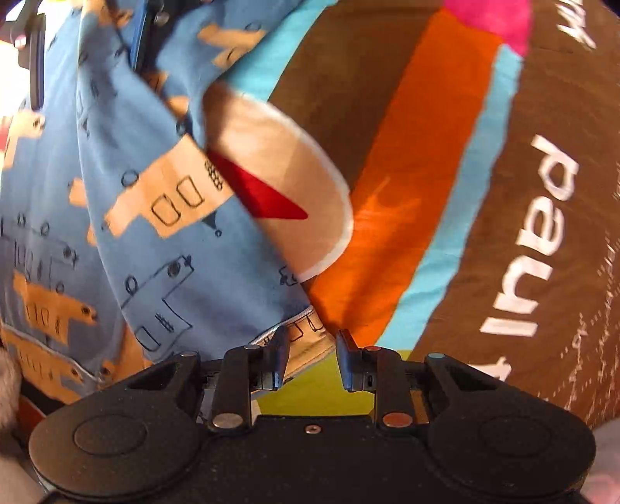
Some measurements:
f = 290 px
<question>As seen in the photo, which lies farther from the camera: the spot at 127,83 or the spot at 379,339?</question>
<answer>The spot at 379,339</answer>
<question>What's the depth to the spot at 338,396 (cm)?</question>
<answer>18.7 cm</answer>
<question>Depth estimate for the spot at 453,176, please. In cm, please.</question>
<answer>16.3 cm</answer>
